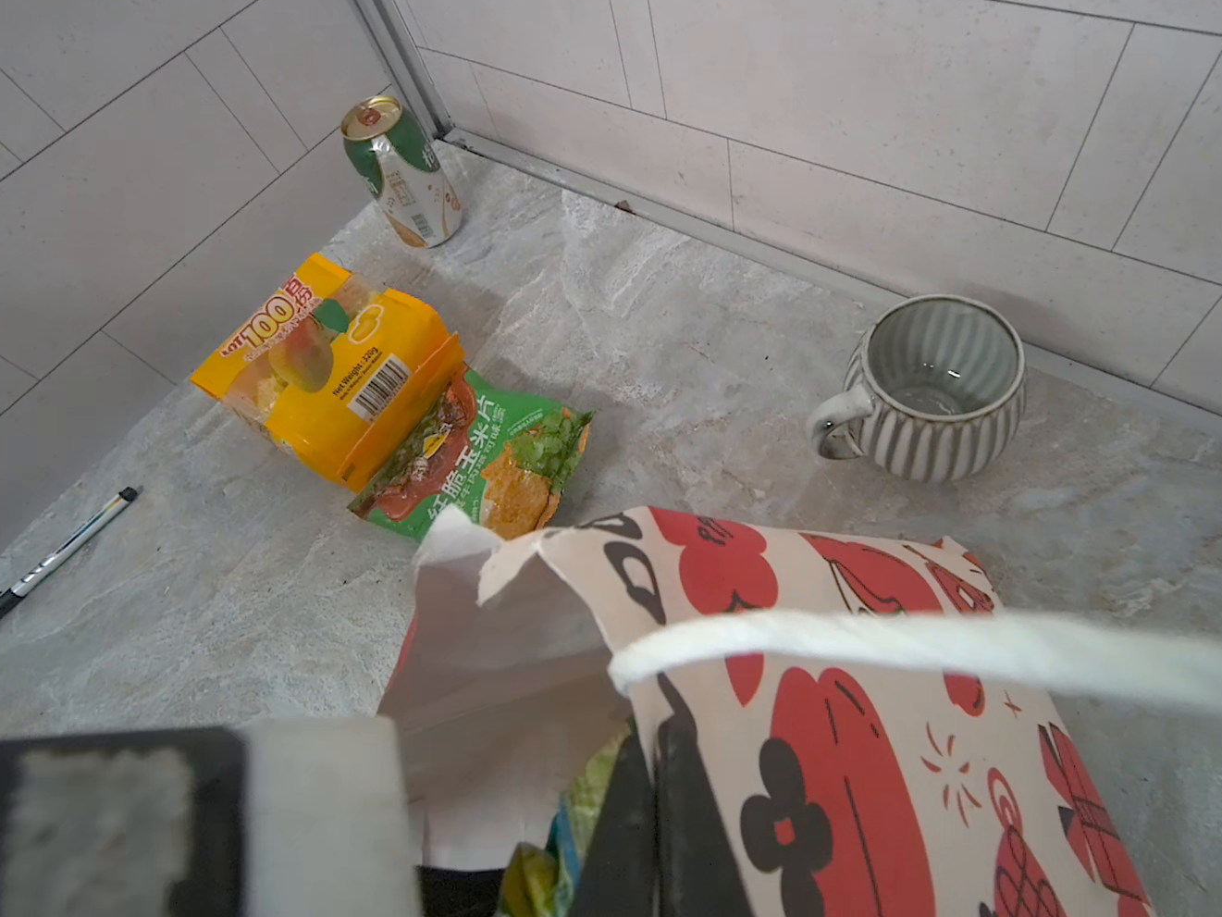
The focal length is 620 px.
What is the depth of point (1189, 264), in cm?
35.6
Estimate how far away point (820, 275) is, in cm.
50.2
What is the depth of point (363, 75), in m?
0.660
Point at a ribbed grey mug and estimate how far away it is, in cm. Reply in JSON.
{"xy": [962, 359], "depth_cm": 39.6}
